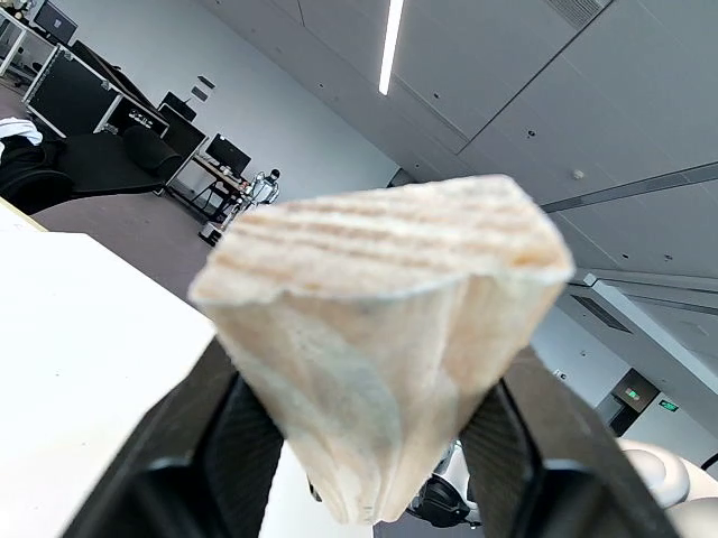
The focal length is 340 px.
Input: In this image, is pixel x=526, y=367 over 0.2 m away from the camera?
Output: nope
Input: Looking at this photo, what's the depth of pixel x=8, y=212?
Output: 0.544 m
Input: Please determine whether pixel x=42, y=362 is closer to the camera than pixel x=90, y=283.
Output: yep
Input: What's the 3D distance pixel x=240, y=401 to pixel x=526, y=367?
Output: 0.053 m
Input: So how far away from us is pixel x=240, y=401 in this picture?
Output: 0.061 m
